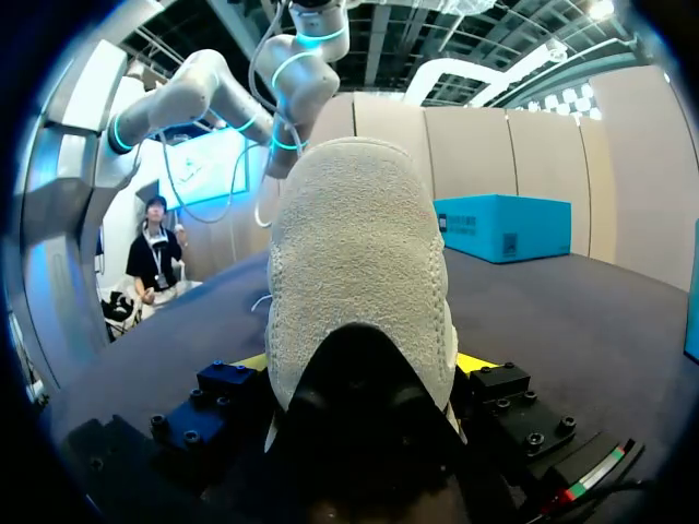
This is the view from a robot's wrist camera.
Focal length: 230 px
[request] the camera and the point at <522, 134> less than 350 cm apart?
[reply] Yes
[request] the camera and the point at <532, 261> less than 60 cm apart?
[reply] Yes
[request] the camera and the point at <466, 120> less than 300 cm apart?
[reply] Yes
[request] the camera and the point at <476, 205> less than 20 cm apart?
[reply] No
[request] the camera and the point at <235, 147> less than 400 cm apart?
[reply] Yes
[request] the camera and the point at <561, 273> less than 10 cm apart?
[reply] No
